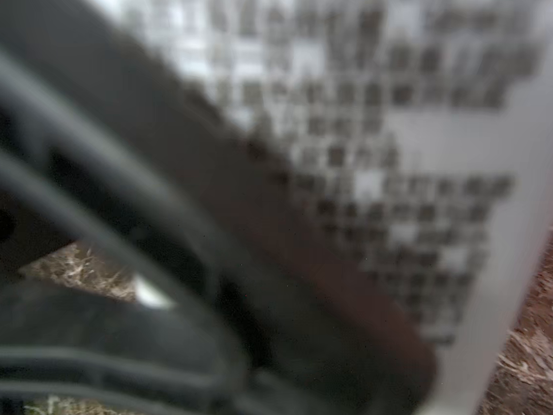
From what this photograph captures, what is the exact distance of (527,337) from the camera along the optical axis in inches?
9.30

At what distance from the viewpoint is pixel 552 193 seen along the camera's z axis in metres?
0.038

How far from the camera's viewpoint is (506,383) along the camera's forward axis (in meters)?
0.222

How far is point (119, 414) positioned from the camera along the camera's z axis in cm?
30.9

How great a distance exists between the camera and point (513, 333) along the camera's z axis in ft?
0.792

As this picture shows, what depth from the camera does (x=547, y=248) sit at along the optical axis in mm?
272
